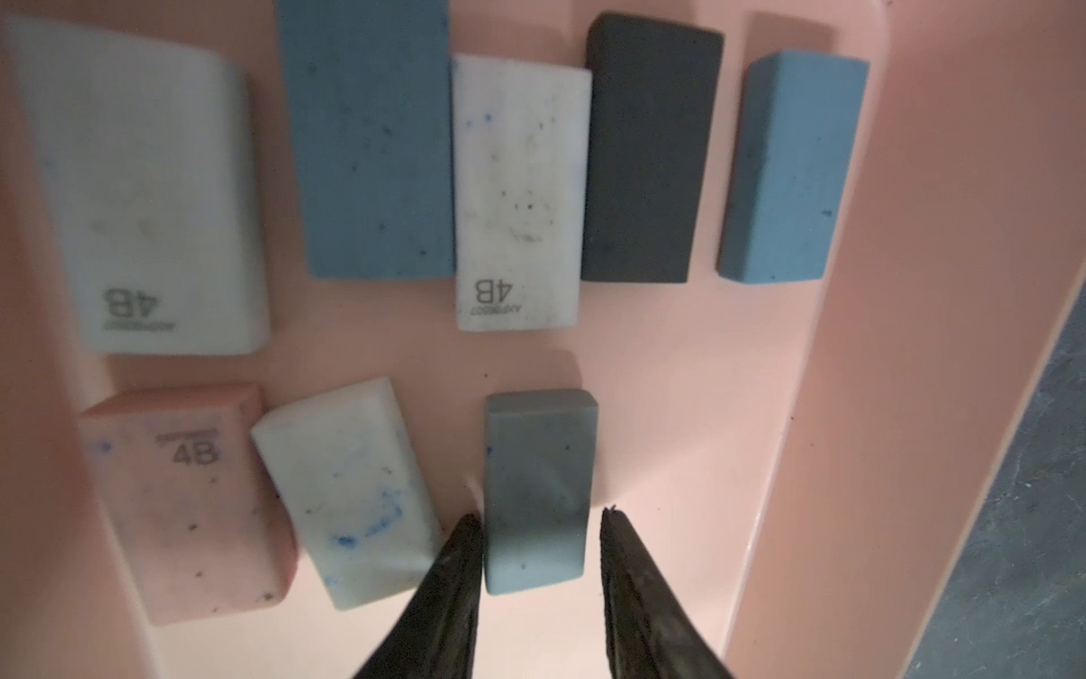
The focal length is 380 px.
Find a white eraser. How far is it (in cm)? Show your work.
Location: (347, 487)
Edge pixels: (316, 395), (385, 597)
Span in the image = √((385 − 316)² + (597 − 395)²) = 213 px
Actual span ≈ 4.5 cm
Depth = focal length × actual span / span in the image = 380 × 4.5 / 213 = 8.0 cm
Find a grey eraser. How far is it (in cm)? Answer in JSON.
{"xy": [538, 464], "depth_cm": 7.9}
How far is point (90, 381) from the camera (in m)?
0.066
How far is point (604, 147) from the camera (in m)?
0.068
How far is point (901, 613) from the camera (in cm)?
8.8
